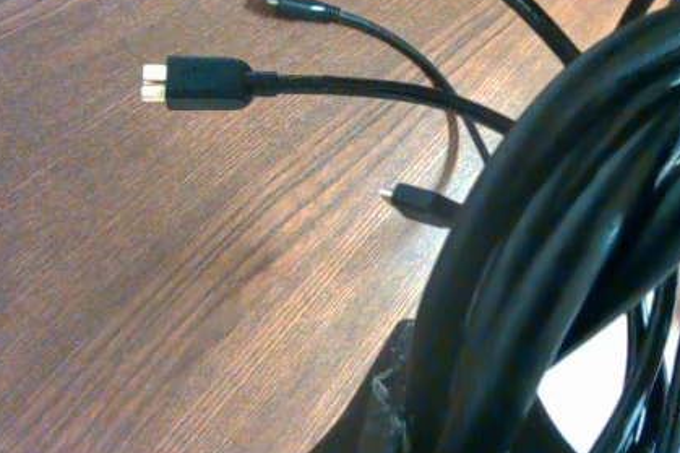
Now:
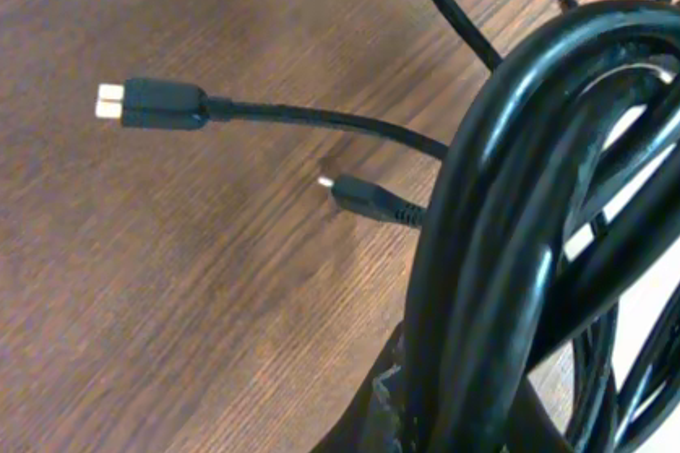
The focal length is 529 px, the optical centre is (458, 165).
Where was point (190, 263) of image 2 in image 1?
[101, 320]
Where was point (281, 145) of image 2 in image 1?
[200, 206]
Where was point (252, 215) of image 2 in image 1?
[168, 272]
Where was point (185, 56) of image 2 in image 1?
[109, 119]
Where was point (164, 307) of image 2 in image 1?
[69, 366]
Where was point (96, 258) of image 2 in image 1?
out of view
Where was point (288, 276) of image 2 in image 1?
[201, 332]
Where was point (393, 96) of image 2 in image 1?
[309, 163]
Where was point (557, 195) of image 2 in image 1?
moved
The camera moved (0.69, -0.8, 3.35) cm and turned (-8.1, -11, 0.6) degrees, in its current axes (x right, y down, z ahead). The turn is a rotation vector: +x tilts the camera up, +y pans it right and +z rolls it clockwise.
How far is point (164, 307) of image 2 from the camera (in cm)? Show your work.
Same point in image 1: (69, 366)
Lens distortion: small
Corrected for the turn = (69, 366) rotated by (8.1, 11, -0.6) degrees = (220, 271)
Disparity in x = 220 - 164 = 56 px
Pixels from centre = 220 - 458 = -238 px
Depth = (focal length · move right - pixels from centre · move ahead) / disparity = (529 · 0.69 - (-238) · 3.35) / 56 = (365.01 - (-797.3)) / 56 = 1162.31 / 56 = 20.8 cm
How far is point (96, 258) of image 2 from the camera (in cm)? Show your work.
Same point in image 1: out of view, so can't triangulate
Estimated depth ≈ 21.1 cm
